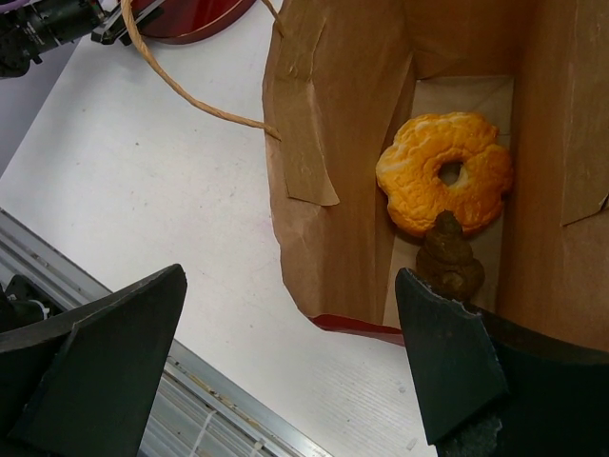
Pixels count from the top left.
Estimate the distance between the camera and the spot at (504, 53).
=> about 38.5 cm
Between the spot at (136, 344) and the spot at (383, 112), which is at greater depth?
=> the spot at (383, 112)
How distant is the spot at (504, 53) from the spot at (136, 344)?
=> about 43.8 cm
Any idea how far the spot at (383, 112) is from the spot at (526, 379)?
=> about 37.4 cm
